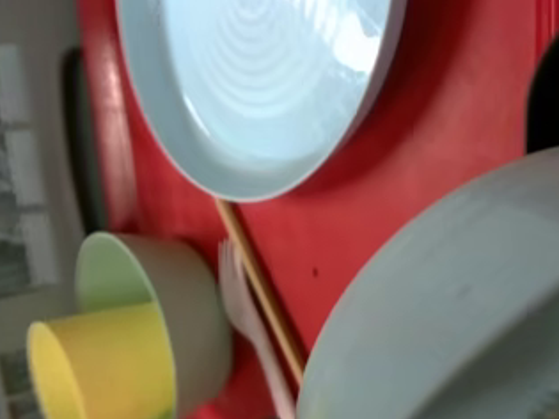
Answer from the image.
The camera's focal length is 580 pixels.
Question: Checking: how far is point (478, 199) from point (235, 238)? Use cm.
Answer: 20.2

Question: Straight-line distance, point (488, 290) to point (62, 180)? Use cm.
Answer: 35.0

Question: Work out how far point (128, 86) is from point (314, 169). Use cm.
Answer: 18.6

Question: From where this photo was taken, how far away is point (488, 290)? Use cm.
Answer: 7.1

